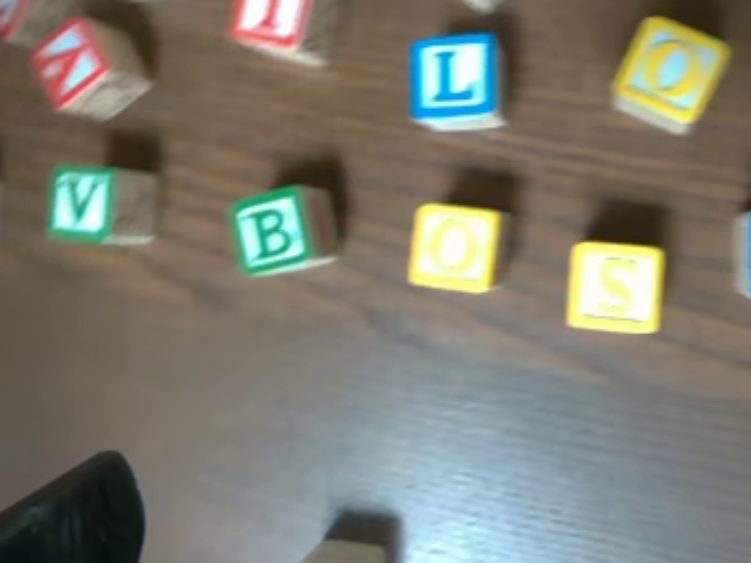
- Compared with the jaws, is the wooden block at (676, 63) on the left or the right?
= right
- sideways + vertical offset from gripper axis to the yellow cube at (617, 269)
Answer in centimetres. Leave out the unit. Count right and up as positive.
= 5.1, -4.2
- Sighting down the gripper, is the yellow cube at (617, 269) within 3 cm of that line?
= No.
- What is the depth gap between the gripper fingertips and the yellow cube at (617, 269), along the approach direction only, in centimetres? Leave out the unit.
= 14.7
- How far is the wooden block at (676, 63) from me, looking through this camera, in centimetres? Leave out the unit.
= 24.3
